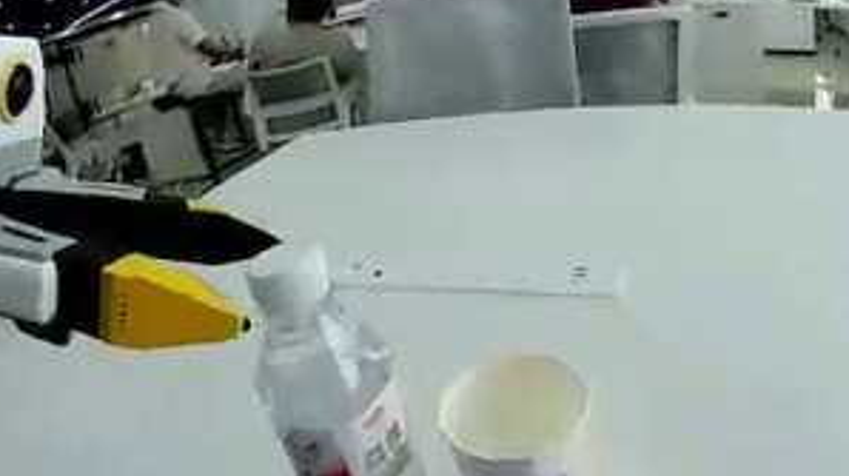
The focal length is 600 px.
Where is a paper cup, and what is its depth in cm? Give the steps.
Pixel: (511, 417)
Edge pixels: (465, 475), (586, 418)
Apparent size = sqrt((586 - 465)**2 + (475 - 418)**2) = 134 px
Physical size ~ 6.1 cm
Depth = focal length * physical size / apparent size = 600 * 6.1 / 134 = 27.3 cm
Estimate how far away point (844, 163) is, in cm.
61.9
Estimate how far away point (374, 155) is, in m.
0.989
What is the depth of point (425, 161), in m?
0.905
